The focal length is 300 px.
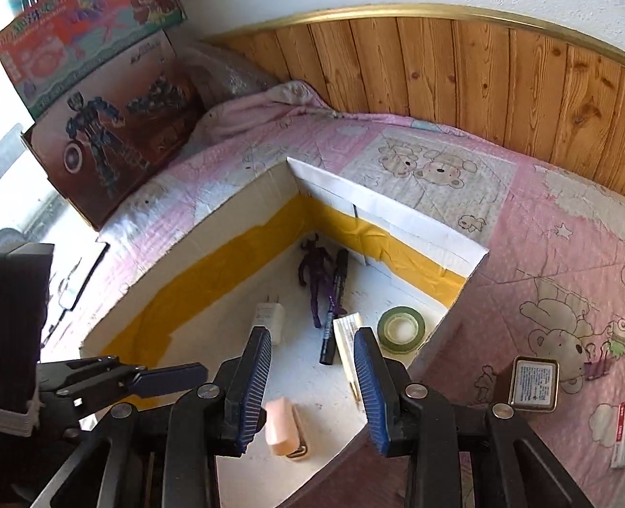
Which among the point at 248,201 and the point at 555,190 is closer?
the point at 248,201

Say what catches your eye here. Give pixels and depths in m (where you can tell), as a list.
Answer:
- small dark tin (533, 385): 0.168 m
- toy box (114, 124): 0.542 m
- pink quilted bed (566, 269)

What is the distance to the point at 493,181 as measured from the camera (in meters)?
0.365

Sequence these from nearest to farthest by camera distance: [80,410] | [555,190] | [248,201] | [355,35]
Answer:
[80,410]
[248,201]
[555,190]
[355,35]

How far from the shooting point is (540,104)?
30.8 centimetres

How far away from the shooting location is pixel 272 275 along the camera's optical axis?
14.34 inches

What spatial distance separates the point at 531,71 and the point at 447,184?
23.4 cm

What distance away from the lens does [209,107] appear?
690 millimetres

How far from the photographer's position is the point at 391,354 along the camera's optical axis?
26.5 cm

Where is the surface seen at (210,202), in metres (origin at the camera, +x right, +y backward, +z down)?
(-0.183, -0.506, -0.092)

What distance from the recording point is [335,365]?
27.5 centimetres

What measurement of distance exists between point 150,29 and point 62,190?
17.87 inches

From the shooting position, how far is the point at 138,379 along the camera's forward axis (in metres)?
0.150

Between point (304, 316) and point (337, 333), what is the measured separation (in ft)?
0.269

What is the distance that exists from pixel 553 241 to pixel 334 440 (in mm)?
340

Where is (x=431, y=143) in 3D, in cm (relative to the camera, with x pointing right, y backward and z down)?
(20.0, -44.9, -18.7)

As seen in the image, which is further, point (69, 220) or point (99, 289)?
point (69, 220)

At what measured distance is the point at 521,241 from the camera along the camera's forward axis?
297 mm
